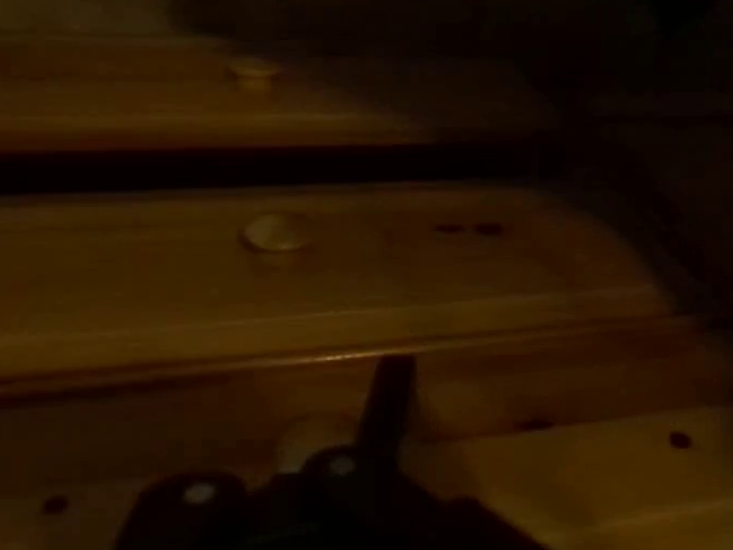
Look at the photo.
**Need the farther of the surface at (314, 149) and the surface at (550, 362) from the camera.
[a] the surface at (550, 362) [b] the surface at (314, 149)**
b

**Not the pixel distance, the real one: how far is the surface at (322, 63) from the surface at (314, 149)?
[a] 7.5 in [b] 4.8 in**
a

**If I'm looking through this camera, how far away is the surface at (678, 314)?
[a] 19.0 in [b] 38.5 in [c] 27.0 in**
a

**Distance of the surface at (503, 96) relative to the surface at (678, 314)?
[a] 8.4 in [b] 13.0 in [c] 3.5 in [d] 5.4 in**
b

